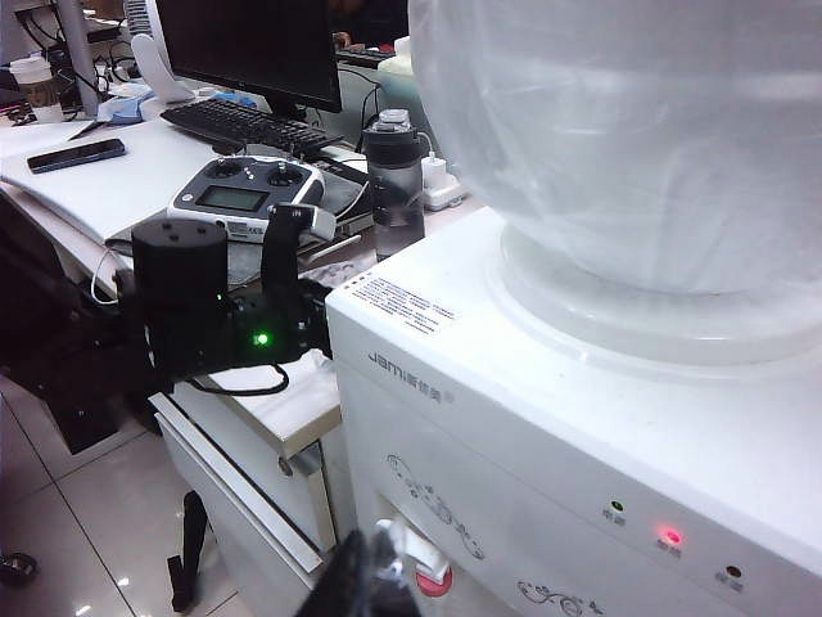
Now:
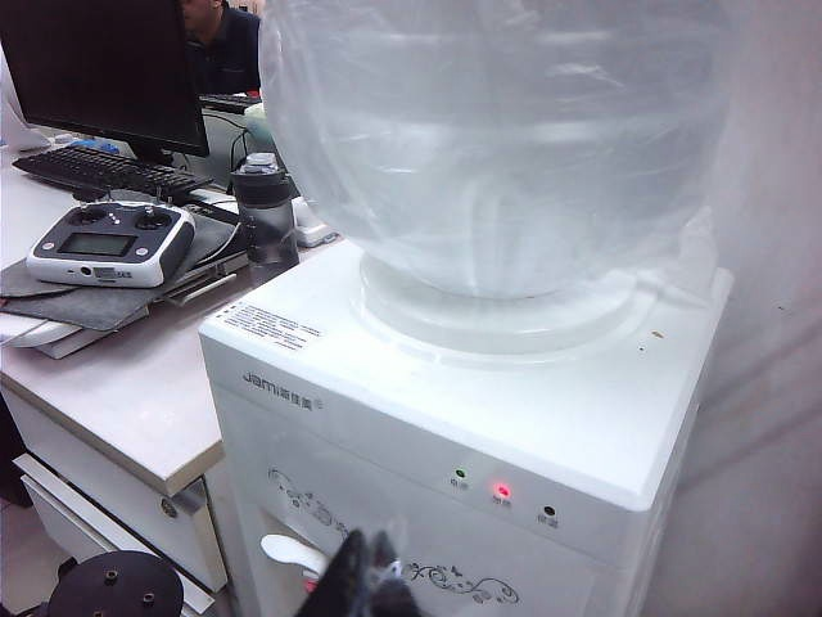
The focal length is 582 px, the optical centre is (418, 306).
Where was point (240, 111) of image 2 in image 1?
[373, 65]
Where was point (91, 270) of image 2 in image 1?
[225, 224]
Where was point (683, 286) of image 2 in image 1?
out of view
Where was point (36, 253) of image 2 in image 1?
[176, 204]
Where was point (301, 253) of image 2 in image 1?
[425, 217]
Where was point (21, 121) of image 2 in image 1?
[169, 73]
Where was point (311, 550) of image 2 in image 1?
[425, 544]
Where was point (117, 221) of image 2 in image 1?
[251, 176]
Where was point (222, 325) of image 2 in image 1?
[350, 298]
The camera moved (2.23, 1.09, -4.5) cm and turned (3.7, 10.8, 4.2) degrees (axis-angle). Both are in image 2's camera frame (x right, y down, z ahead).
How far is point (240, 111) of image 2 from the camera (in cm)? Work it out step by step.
Same point in image 1: (373, 65)
Lens distortion: small
With the camera's turn undone = (373, 65) rotated by (-3.7, -10.8, -4.2) degrees = (246, 108)
Disparity in x = 246 − 240 = 6 px, too small to triangulate
Depth ≈ 121.2 cm
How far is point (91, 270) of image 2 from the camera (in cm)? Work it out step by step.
Same point in image 1: (225, 224)
Lens distortion: small
With the camera's turn undone = (225, 224) rotated by (-3.7, -10.8, -4.2) degrees = (91, 276)
Disparity in y = 276 − 270 = 6 px, too small to triangulate
Depth ≈ 71.2 cm
